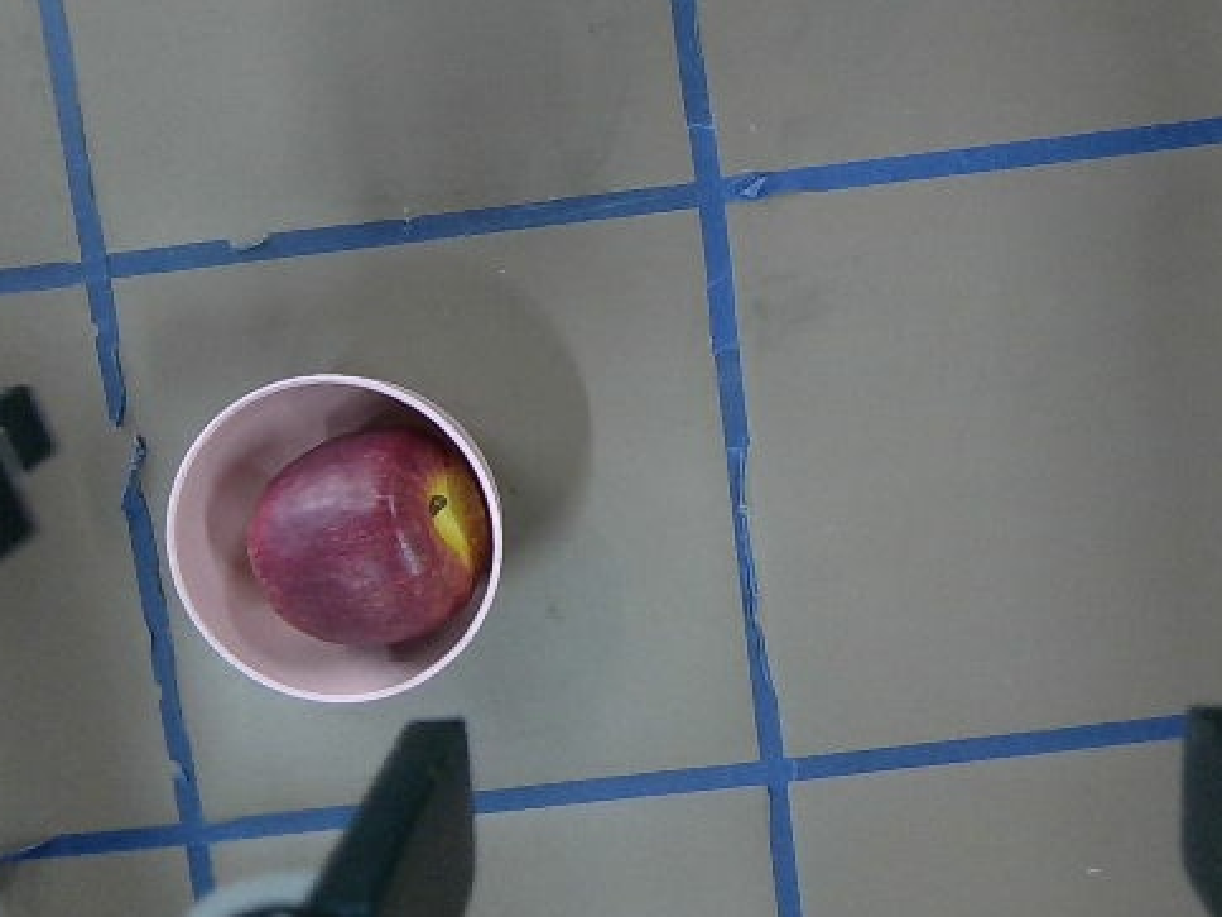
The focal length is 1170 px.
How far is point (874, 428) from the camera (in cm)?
46.6
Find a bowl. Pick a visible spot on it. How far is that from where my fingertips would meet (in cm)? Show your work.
Where the fingertips would meet: pixel (819, 742), depth ≈ 16.0 cm
Bowl: pixel (268, 428), depth ≈ 44.4 cm
Forward = object depth - fingertip depth = 44.4 - 16.0 = 28.4 cm
Right of the fingertips ≈ -18.7 cm
Down from the fingertips ≈ -1.7 cm
Total distance = sqrt(forward^2 + right^2 + down^2) = sqrt(28.4^2 + (-18.7)^2 + (-1.7)^2) = 34.0 cm
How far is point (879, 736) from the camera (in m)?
0.481
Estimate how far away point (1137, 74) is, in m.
0.449
